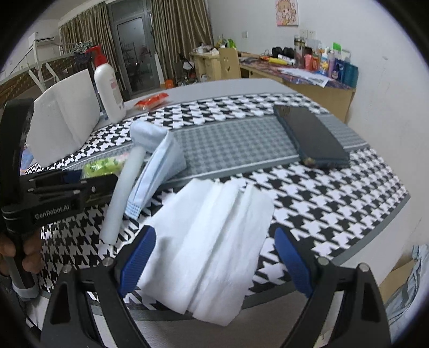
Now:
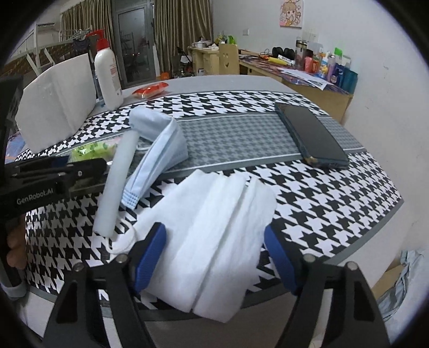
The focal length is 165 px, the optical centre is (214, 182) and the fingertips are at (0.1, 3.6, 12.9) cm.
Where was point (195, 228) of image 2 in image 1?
[190, 236]
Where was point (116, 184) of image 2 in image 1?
[121, 196]
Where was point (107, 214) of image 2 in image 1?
[112, 223]
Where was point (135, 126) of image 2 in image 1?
[136, 139]
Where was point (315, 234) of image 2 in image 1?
[312, 238]
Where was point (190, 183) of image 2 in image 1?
[187, 192]
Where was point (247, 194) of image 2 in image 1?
[243, 200]
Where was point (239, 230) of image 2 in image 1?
[236, 237]
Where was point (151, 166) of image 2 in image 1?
[151, 178]
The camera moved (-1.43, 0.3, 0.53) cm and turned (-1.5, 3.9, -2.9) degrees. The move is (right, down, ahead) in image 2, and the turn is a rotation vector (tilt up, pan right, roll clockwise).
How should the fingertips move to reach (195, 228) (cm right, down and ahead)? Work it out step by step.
In image 1: (190, 236)
Lens distortion: small
Corrected for the turn = (190, 236) rotated by (1.5, -3.9, 2.9) degrees = (176, 230)
Parallax in x = 176 - 195 = -19 px
Pixels from centre = 176 - 214 = -38 px
Depth = (focal length * move right - pixels from centre * move ahead) / parallax = (165 * (-1.43) - (-38) * 0.53) / (-19) = (-235.95 - (-20.14)) / (-19) = -215.81 / (-19) = 11.4 cm
Right of the camera = (x - centre x) * depth / focal length = (195 - 214) * 11.4 / 165 = -1.3 cm
Down from the camera = (y - centre y) * depth / focal length = (228 - 182) * 11.4 / 165 = 3.2 cm
Offset = (right, down, depth) - fingertips = (-1.3, 3.2, 11.4) - (0.1, 3.6, 12.9) = (-1.4, -0.4, -1.5) cm
Between the fingers? yes
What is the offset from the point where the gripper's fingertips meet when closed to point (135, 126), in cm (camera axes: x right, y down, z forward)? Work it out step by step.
In image 1: (136, 139)
Lens distortion: noticeable, but triangulation still works here
Corrected for the turn = (136, 139) rotated by (1.5, -3.9, 2.9) degrees = (124, 128)
Parallax in x = 124 - 135 = -11 px
Pixels from centre = 124 - 214 = -90 px
Depth = (focal length * move right - pixels from centre * move ahead) / parallax = (165 * (-1.43) - (-90) * 0.53) / (-11) = (-235.95 - (-47.7)) / (-11) = -188.25 / (-11) = 17.1 cm
Right of the camera: about -9.4 cm
Down from the camera: about -6.7 cm
Offset = (right, down, depth) - fingertips = (-9.4, -6.7, 17.1) - (0.1, 3.6, 12.9) = (-9.5, -10.3, 4.2) cm
Between the fingers? no
